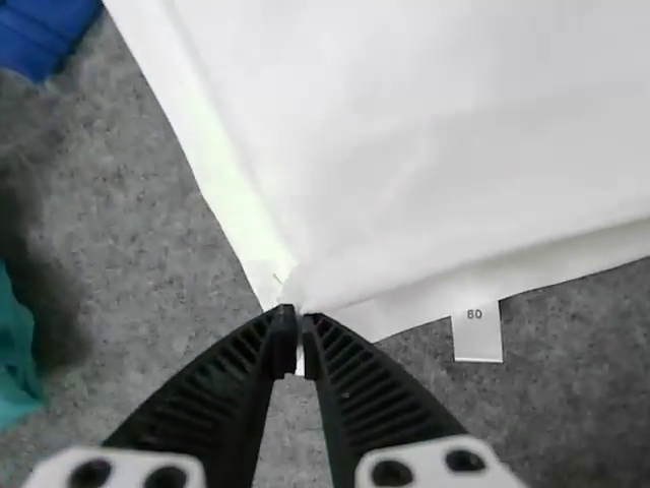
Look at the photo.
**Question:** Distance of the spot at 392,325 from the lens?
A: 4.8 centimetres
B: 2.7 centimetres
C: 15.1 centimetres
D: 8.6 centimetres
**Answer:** C: 15.1 centimetres

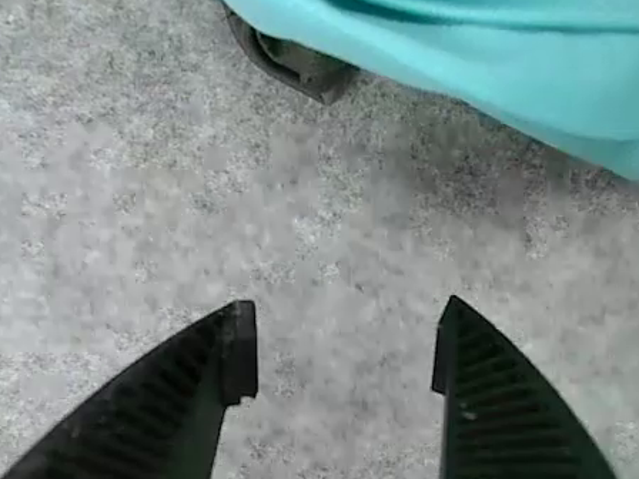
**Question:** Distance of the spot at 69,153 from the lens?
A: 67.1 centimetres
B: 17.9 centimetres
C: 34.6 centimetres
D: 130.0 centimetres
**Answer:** B: 17.9 centimetres

